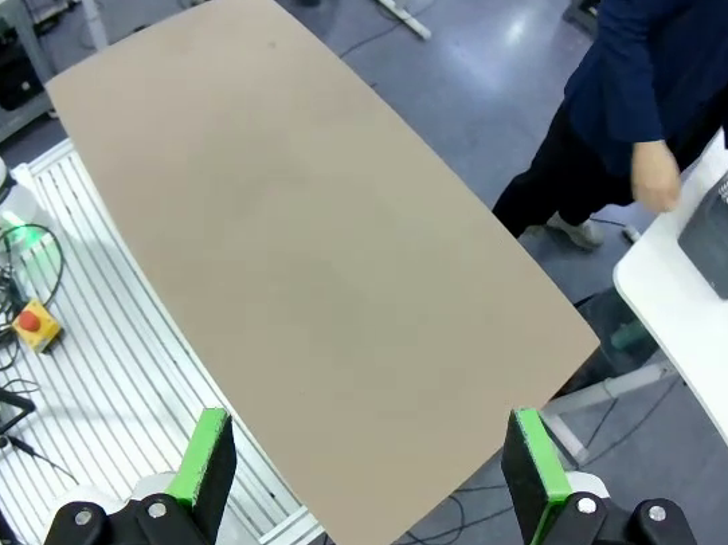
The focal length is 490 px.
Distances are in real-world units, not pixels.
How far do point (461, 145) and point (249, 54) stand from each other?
4.383 feet

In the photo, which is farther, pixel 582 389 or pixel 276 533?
pixel 582 389

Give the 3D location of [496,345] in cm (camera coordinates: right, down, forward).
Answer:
(22.9, 12.5, 81.8)

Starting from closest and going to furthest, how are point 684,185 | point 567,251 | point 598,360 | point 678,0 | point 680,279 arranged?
point 678,0 < point 680,279 < point 684,185 < point 598,360 < point 567,251

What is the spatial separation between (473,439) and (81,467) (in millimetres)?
714

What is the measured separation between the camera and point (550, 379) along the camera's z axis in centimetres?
80.8

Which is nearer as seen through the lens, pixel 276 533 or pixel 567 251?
pixel 276 533

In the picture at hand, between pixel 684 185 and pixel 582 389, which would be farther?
pixel 582 389

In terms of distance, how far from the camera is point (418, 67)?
232.3 centimetres

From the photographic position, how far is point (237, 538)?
28.86 inches

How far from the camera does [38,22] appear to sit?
6.667 feet

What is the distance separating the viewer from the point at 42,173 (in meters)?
0.975

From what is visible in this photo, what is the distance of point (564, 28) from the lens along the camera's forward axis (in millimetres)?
2736

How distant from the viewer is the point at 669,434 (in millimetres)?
1726

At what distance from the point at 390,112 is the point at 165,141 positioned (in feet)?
1.524

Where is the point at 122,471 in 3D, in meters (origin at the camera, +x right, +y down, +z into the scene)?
(-0.442, 0.362, 0.765)

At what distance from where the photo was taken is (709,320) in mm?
926

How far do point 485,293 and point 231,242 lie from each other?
456 millimetres

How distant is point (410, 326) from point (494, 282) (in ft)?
0.613

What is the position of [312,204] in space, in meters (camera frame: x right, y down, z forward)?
(-0.093, -0.123, 0.876)

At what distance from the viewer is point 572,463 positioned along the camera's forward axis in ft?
5.339

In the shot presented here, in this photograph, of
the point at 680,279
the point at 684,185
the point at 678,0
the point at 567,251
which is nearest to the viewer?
the point at 678,0

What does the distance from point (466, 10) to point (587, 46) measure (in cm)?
84.0
